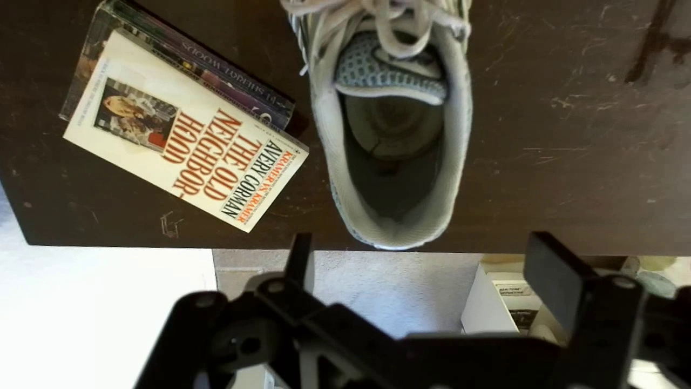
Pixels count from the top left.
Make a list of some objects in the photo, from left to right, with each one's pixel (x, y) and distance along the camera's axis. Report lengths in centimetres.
- white paperback book: [136, 112], 33.3 cm
- dark paperback book: [258, 100], 35.6 cm
- gray sneaker: [391, 95], 16.0 cm
- white box: [493, 296], 152.2 cm

